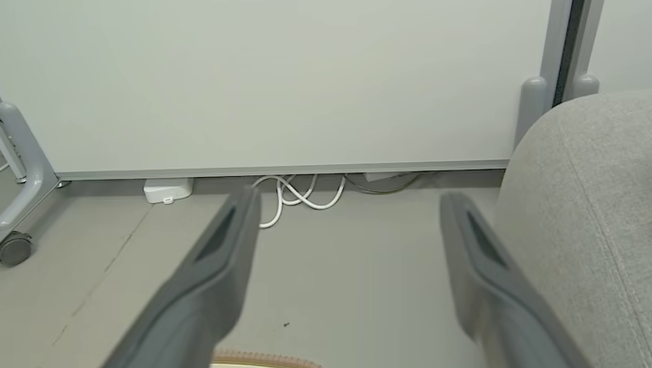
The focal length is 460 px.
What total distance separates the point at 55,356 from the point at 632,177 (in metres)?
0.784

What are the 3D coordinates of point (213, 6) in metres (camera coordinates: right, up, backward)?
(-0.175, 0.276, -0.712)

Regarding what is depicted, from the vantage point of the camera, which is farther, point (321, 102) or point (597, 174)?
point (321, 102)

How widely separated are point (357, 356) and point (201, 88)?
1.682 feet

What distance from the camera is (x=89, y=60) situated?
798 mm

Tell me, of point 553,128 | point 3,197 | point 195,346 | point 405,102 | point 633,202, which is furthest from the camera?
point 3,197

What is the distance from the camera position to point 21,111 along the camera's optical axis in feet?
2.915

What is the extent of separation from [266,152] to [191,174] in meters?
0.174

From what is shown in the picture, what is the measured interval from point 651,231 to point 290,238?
0.625m

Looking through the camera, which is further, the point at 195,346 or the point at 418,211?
the point at 418,211

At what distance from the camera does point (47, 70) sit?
822 millimetres

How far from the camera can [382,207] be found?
2.882 ft

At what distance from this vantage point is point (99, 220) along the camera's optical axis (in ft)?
3.125

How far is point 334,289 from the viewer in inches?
28.88

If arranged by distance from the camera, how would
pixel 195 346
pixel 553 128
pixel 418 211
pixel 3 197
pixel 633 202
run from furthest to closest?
pixel 3 197
pixel 418 211
pixel 553 128
pixel 633 202
pixel 195 346

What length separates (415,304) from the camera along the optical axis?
689 mm

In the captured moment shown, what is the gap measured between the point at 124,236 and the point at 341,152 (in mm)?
453

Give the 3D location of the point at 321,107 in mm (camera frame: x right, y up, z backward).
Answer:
(-9, 134, -799)

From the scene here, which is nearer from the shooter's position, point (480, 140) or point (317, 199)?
point (480, 140)

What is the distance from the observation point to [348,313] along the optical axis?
69.1 cm

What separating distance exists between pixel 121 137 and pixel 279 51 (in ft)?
1.231

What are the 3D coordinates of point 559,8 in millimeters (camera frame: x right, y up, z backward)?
(343, 258, -643)

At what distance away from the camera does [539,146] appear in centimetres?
44.2
